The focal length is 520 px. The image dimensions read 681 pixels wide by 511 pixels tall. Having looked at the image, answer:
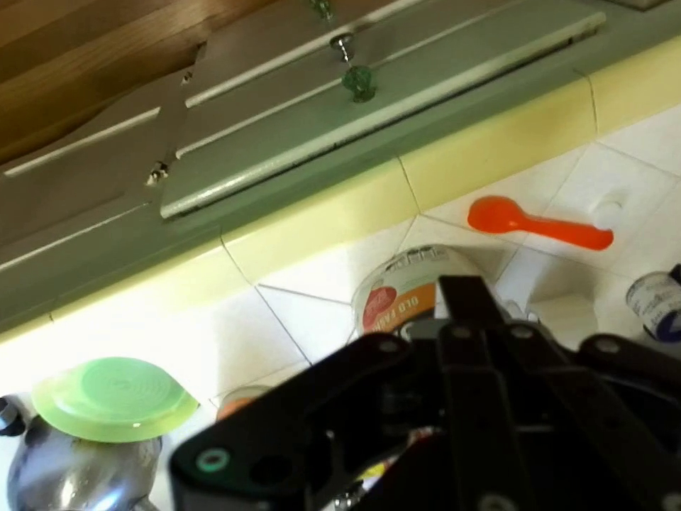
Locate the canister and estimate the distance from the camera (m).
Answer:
[403, 301], 0.408 m

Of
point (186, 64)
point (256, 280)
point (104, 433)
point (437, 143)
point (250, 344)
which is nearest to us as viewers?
point (437, 143)

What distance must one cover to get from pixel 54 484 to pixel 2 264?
0.304 meters

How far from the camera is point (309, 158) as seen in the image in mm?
480

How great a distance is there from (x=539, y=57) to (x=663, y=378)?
43.3cm

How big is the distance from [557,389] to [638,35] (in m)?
0.410

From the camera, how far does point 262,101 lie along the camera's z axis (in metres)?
0.633

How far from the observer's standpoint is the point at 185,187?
20.29 inches

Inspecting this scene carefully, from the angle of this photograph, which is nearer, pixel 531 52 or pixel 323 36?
pixel 531 52

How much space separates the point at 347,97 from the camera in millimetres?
529

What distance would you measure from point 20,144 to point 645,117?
1308 mm

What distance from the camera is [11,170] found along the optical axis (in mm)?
922

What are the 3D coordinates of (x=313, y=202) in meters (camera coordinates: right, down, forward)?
(-0.021, -0.041, 0.404)

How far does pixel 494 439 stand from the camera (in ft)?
0.268

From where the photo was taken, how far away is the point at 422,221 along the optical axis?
0.431 metres

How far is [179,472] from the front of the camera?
82 mm

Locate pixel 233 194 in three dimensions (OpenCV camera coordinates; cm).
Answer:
(-9.7, -5.6, 48.0)

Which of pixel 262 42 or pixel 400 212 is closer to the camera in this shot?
pixel 400 212
